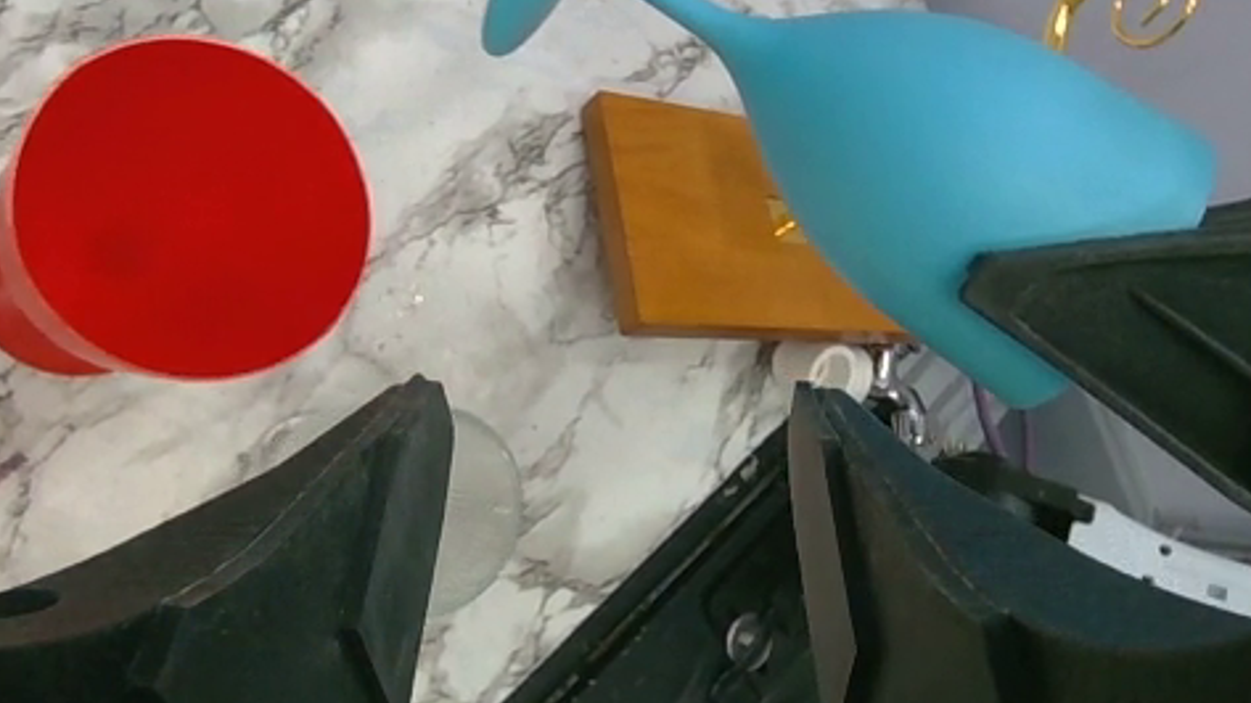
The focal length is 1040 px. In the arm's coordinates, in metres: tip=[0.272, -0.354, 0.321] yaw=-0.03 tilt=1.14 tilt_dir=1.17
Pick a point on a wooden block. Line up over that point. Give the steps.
Wooden block: at (704, 252)
Spot straight below the gripper: (147, 415)
Gap right in the image ~ 0.235 m
Gap up in the image ~ 0.079 m
Image right, in the arm's axes = (cos(yaw), sin(yaw)) = (cos(-0.03), sin(-0.03)) = (1.000, -0.030)
Image up, in the arm's axes = (-sin(yaw), cos(yaw)) = (0.030, 1.000)
Move = gap right * image right + gap up * image up = 0.235 * (1.000, -0.030) + 0.079 * (0.030, 1.000) = (0.237, 0.072) m
Goal = tip + move = (0.272, -0.354) + (0.237, 0.072) = (0.509, -0.282) m
Length of the move = sqrt(0.237**2 + 0.072**2) = 0.248 m
Lined up to begin with (within 0.02 m)? 0.248 >= 0.02, so no
